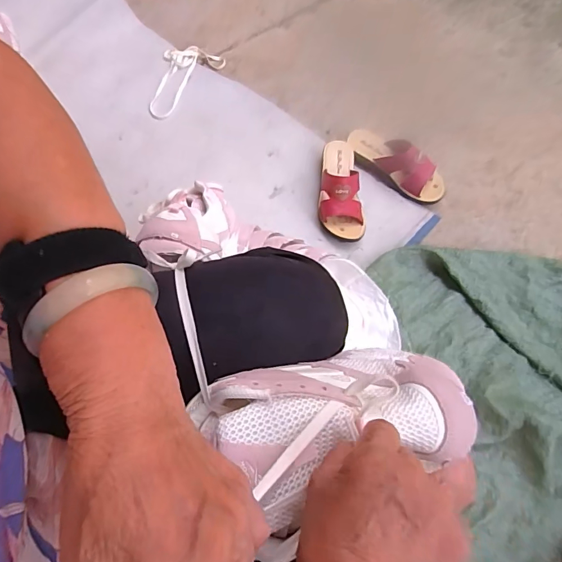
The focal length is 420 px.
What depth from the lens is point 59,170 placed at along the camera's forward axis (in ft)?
0.631

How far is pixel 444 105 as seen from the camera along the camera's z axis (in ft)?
3.487

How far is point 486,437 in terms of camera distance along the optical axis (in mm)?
719

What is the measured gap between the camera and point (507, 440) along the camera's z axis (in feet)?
2.352

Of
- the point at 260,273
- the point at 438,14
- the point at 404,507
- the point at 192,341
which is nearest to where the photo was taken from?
the point at 404,507

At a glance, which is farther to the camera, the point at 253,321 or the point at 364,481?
the point at 253,321

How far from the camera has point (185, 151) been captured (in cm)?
95.3

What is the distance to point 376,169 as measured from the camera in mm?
916

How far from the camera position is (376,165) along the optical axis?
0.916 meters

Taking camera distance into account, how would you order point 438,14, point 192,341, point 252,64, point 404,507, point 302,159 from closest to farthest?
1. point 404,507
2. point 192,341
3. point 302,159
4. point 252,64
5. point 438,14

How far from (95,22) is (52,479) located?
124.8 centimetres

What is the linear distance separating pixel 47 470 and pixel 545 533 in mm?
745

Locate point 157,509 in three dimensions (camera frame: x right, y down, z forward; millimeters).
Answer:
(-48, 88, 155)

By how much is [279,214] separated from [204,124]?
0.991ft

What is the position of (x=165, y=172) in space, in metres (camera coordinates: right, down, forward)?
(-0.268, -0.247, 0.931)

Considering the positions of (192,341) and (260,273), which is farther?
(260,273)

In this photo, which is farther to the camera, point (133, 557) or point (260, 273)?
point (260, 273)

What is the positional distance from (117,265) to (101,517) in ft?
0.344

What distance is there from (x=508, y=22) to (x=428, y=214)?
2.156 feet

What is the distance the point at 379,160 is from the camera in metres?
0.912

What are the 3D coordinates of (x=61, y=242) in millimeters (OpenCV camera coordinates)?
(-102, -18, 182)

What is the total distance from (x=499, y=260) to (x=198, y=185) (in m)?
0.587

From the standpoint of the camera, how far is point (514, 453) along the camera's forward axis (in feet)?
2.330
